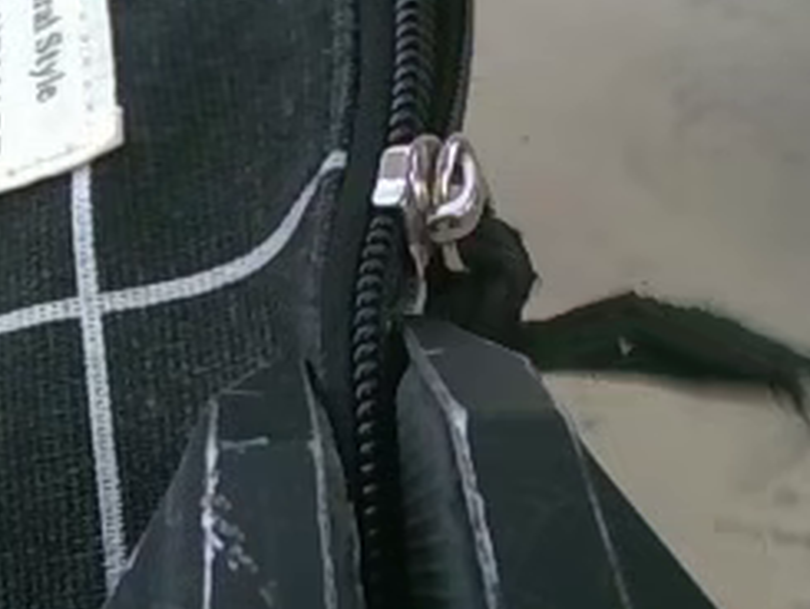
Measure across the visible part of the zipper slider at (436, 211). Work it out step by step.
True size ≈ 1.1 cm
Opposite edges: (408, 142), (461, 270)
Size in pixels = sqrt((461 - 408)^2 + (270 - 142)^2) = 139 px
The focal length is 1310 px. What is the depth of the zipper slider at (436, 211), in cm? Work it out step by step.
Depth = focal length * true size / size in pixels = 1310 * 1.1 / 139 = 10.4 cm
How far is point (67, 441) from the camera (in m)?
0.110
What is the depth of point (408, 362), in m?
0.091
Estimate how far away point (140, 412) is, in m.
0.109
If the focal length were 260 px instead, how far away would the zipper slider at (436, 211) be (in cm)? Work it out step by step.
Depth = focal length * true size / size in pixels = 260 * 1.1 / 139 = 2.1 cm
